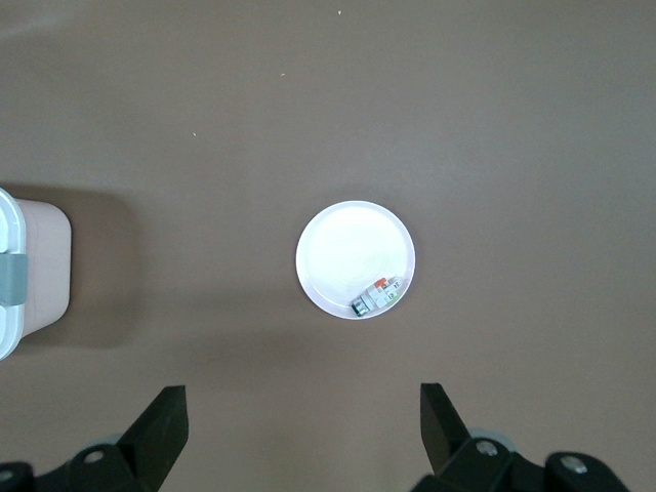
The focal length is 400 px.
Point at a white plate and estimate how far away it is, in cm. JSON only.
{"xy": [356, 243], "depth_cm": 62.9}
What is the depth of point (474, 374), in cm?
64.2
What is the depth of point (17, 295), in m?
0.494
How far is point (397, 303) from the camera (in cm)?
63.6
